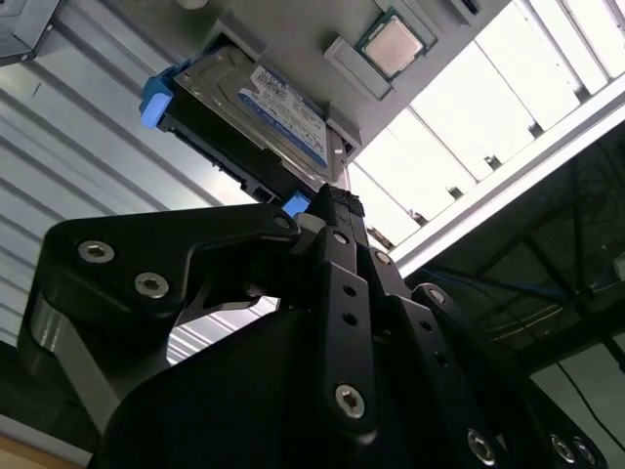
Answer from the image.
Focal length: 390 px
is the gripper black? Yes, it's black
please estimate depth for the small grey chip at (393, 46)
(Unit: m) 0.269 meters.
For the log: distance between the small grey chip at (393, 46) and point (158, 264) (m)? 0.250 meters.
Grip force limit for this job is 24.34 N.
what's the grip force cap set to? The grip force limit is 24.34 N.
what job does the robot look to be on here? Handling computer parts
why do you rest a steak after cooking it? Resting lets the juices settle so less runs out when you cut it.
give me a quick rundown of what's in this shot A black robot gripper reaches toward a hard drive in a blue-ended caddy, with a CPU in a grey holder nearby and ridged metal surfaces around them.
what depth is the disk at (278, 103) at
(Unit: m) 0.228 meters.
